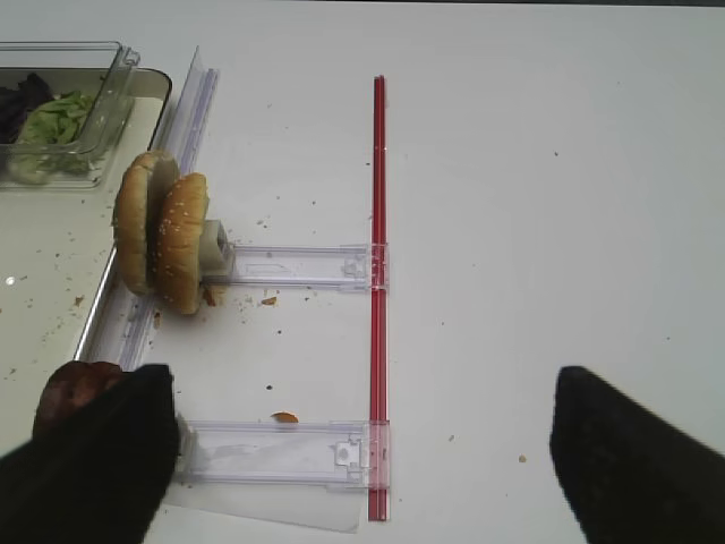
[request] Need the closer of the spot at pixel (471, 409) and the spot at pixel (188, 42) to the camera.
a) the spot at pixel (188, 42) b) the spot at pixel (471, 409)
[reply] b
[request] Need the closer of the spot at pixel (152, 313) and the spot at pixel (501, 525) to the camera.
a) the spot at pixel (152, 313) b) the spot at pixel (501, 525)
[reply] b
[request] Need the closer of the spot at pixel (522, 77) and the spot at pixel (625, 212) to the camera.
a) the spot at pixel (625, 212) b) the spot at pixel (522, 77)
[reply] a
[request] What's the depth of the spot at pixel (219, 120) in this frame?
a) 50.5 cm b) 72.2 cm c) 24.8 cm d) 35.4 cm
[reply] a
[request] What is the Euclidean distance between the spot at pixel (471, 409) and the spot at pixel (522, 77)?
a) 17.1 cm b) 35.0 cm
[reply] b
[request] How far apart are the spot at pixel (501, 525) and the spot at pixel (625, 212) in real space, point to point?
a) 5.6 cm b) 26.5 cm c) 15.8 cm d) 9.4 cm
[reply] b
